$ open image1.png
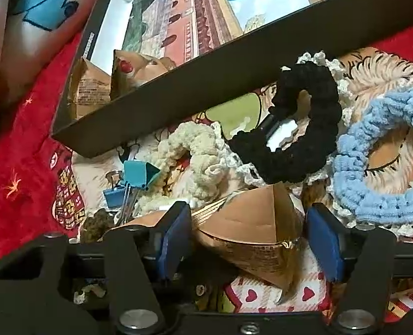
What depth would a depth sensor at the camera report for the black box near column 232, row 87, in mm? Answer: In this image, the depth of the black box near column 232, row 87 is roughly 218 mm.
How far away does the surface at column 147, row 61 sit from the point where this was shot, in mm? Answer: Measured from the camera, the surface at column 147, row 61 is 235 mm away.
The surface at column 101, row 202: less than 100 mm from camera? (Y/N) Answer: N.
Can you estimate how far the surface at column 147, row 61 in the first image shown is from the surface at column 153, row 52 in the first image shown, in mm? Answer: The vector from the surface at column 153, row 52 in the first image shown to the surface at column 147, row 61 in the first image shown has a length of 76 mm.
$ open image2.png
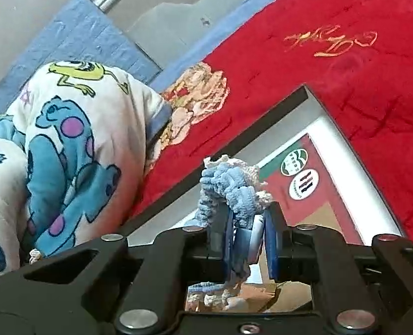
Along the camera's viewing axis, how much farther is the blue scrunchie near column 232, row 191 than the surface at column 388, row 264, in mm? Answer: The camera's distance to the blue scrunchie near column 232, row 191 is greater than its distance to the surface at column 388, row 264 by 60 mm.
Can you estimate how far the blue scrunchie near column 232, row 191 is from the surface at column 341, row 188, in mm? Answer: The distance of the surface at column 341, row 188 from the blue scrunchie near column 232, row 191 is about 166 mm.
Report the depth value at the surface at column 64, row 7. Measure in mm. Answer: The surface at column 64, row 7 has a depth from the camera of 1117 mm.
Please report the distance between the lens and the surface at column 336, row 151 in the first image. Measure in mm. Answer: The camera is separated from the surface at column 336, row 151 in the first image by 158 mm.
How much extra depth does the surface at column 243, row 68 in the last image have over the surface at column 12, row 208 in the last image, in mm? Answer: With the surface at column 12, row 208 in the last image set to zero depth, the surface at column 243, row 68 in the last image sits at 110 mm.
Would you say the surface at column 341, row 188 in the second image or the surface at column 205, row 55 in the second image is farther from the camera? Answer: Of the surface at column 341, row 188 in the second image and the surface at column 205, row 55 in the second image, the more distant from the viewpoint is the surface at column 205, row 55 in the second image.
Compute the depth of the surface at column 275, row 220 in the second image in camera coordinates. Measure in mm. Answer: The photo places the surface at column 275, row 220 in the second image at a depth of 113 mm.
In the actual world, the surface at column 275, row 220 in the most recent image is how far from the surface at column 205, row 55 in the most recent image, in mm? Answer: Between the surface at column 275, row 220 in the most recent image and the surface at column 205, row 55 in the most recent image, the distance is 743 mm.
